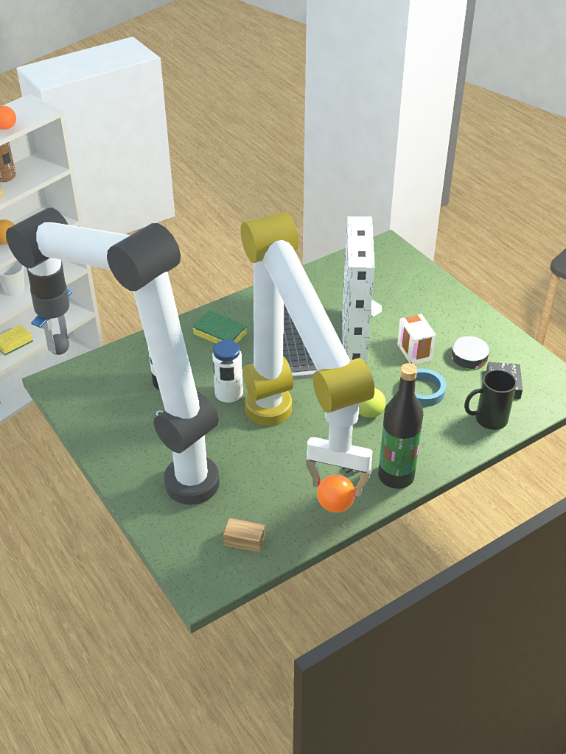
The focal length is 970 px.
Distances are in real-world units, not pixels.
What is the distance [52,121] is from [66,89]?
2.274ft

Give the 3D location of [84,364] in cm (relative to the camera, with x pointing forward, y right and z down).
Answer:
(226.4, -46.5, -2.8)

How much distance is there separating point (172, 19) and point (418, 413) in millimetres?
4366

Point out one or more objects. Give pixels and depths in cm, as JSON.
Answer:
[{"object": "bottle", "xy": [401, 433], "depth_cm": 187.6}, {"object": "sponge", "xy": [219, 328], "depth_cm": 231.8}]

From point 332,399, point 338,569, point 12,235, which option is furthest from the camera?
point 338,569

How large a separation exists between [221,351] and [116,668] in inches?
39.43

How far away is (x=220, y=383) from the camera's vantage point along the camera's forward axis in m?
2.129

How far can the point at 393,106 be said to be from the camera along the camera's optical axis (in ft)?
9.174

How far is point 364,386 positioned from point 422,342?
0.550m

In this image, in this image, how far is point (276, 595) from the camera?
8.939 ft

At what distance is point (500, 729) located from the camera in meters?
1.940

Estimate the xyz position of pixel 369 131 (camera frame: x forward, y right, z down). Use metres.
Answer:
(2.946, 0.264, -0.748)

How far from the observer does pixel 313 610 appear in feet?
8.817

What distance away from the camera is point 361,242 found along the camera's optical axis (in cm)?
212.5

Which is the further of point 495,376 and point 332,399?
point 495,376

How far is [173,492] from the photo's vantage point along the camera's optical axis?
1.944m

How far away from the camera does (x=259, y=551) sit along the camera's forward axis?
6.137 ft

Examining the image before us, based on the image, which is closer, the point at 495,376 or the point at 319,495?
the point at 319,495
